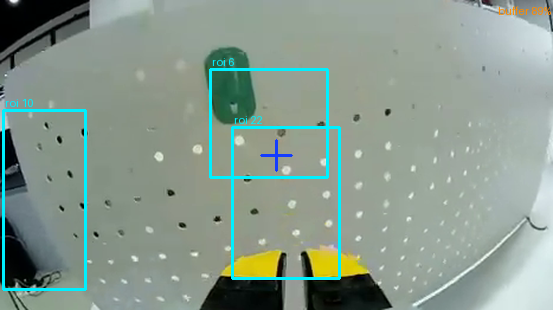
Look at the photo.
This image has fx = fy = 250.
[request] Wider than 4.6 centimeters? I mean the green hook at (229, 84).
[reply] No.
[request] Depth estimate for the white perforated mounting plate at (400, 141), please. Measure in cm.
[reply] 17.9 centimeters.
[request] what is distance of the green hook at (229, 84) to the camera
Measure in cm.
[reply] 14.1 centimeters.
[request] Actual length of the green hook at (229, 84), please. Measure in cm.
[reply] 4.5 centimeters.
